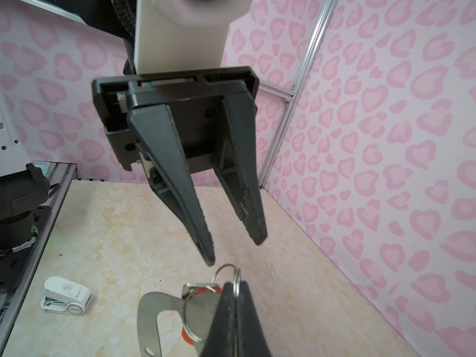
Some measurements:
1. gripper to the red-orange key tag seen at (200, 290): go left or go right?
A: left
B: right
A: left
